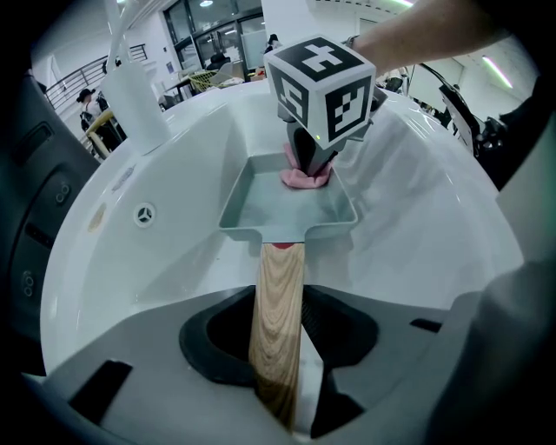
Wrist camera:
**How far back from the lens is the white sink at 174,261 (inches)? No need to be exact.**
6 inches

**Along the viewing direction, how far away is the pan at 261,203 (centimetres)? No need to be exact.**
21 centimetres

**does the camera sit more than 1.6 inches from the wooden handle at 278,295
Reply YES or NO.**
YES

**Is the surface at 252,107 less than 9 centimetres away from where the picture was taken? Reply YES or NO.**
NO

